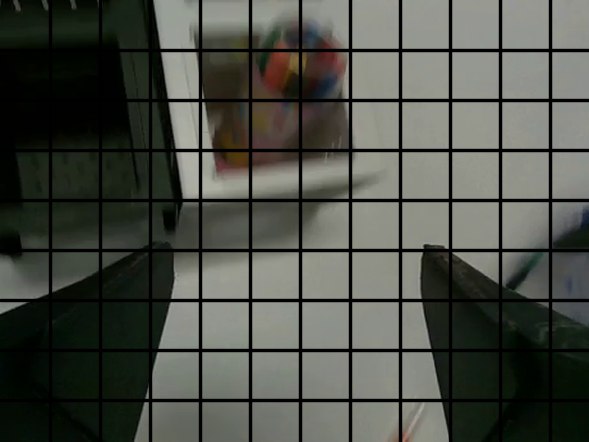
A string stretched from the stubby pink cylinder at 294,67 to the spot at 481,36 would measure 27.6cm.
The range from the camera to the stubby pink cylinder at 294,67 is 23.6cm.
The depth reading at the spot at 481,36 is 43.6cm.
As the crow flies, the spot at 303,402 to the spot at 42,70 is 27.1cm.
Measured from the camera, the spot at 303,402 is 36.5cm away.
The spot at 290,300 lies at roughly 37.0cm from the camera.
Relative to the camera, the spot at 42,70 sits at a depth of 26.2cm.
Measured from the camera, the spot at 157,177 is 23.0cm away.
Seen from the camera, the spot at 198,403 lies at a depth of 34.8cm.
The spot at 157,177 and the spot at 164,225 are 12.6cm apart.
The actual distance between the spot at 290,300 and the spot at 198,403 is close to 9.4cm.
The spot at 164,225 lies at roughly 35.1cm from the camera.
